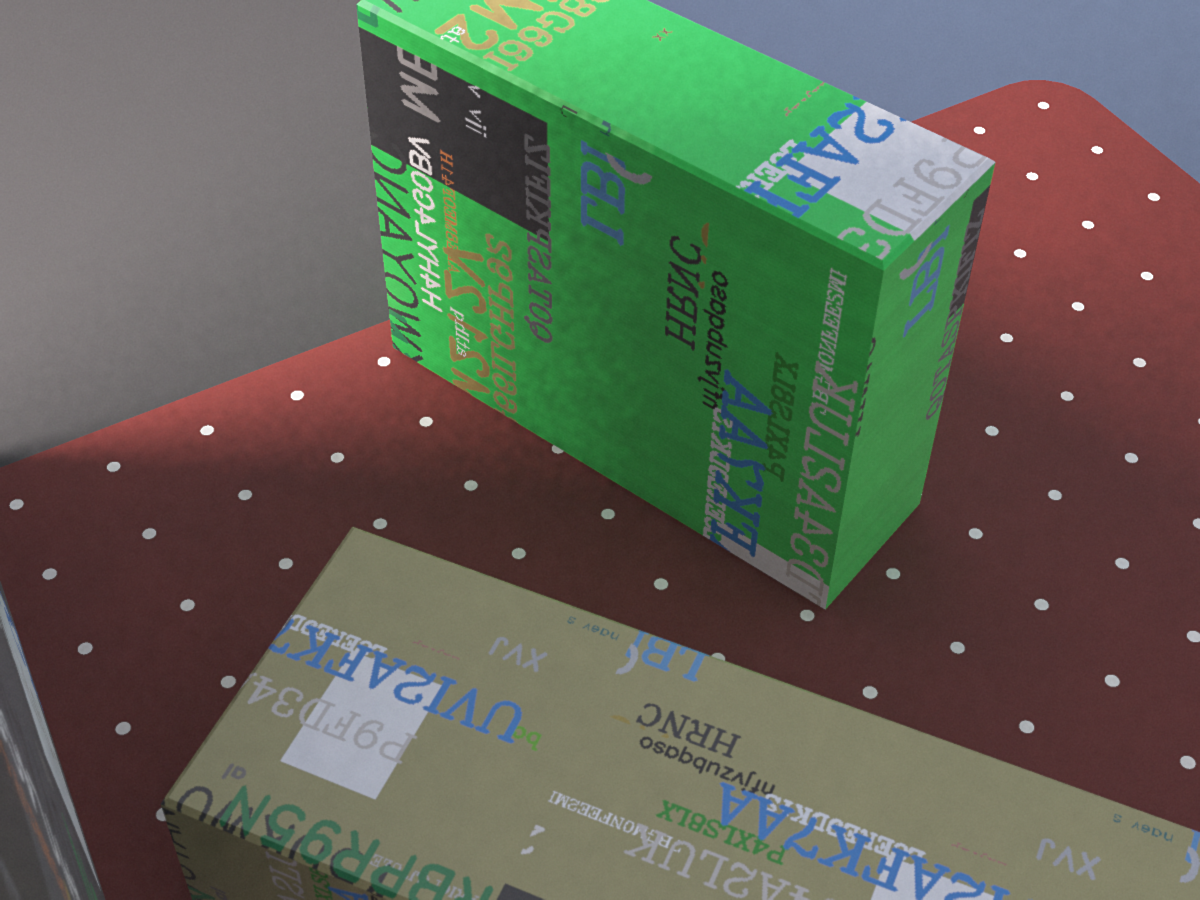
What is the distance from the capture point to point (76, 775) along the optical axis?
264 mm

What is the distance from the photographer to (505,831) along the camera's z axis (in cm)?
21.8

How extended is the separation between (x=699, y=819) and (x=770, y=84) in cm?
10.5

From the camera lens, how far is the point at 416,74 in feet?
0.89

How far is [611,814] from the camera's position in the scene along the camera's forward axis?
220 millimetres

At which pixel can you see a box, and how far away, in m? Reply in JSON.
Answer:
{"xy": [675, 263], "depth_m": 0.257}

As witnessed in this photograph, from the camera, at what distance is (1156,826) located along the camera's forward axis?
0.22m

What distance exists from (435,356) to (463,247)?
0.103 ft

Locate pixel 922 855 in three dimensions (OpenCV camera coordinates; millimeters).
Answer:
(39, 49, 216)

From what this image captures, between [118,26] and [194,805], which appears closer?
[194,805]

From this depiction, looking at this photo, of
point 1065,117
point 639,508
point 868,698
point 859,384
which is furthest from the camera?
point 1065,117

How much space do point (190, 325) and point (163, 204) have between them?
0.04 m

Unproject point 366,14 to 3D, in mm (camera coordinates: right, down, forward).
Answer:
(-35, -66, 269)

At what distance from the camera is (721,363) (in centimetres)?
26.4

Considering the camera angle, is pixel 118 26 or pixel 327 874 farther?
pixel 118 26

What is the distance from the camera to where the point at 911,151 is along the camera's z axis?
0.25m

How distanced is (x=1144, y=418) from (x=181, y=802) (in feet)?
0.60

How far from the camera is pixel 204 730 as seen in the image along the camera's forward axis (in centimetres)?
26.9
